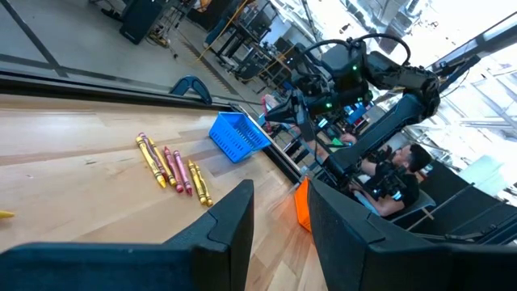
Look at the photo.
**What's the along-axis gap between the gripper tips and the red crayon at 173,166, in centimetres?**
25.9 cm

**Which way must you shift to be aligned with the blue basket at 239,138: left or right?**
left

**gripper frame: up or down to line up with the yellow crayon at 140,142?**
down

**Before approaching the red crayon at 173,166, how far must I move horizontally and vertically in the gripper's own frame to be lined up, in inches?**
left: 5.5 in, down: 4.1 in

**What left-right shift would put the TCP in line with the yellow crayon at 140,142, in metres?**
left: 0.184 m

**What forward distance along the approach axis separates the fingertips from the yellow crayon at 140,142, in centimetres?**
26.0 cm

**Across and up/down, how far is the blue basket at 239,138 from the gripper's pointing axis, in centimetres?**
left: 5.5 cm, down: 11.4 cm

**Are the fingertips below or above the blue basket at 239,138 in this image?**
below

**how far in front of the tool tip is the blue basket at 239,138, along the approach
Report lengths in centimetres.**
42.6 cm

